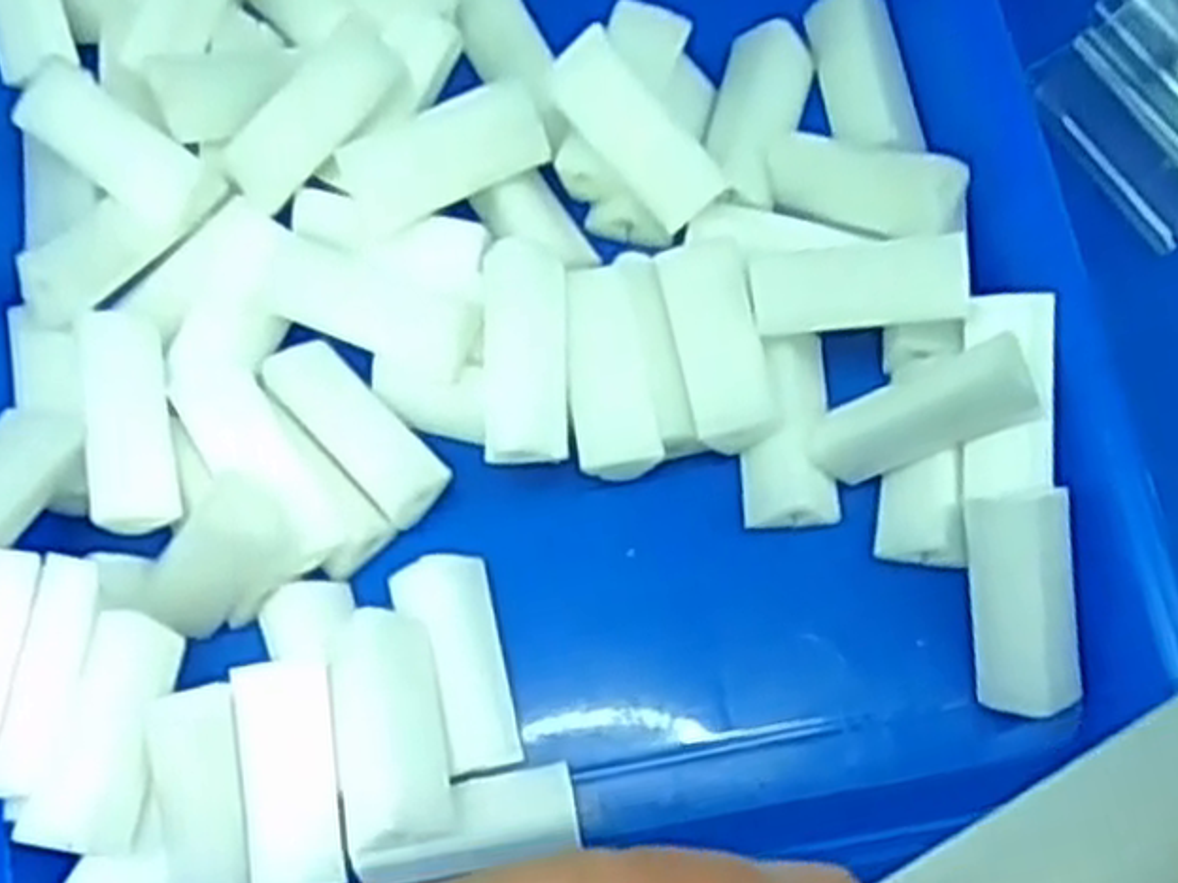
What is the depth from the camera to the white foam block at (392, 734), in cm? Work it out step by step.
Opposite edges: (376, 608), (403, 844)
Physical size across the line of sight ≈ 4.8 cm
Apparent size = sqrt((403 - 376)^2 + (844 - 608)^2) = 238 px
Focal length ≈ 1350 px
Depth = focal length * physical size / apparent size = 1350 * 4.8 / 238 = 27.2 cm
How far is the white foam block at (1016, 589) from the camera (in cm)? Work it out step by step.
Opposite edges: (1014, 492), (1031, 718)
Physical size across the line of sight ≈ 4.7 cm
Apparent size = sqrt((1031 - 1014)^2 + (718 - 492)^2) = 227 px
Depth = focal length * physical size / apparent size = 1350 * 4.7 / 227 = 28.0 cm
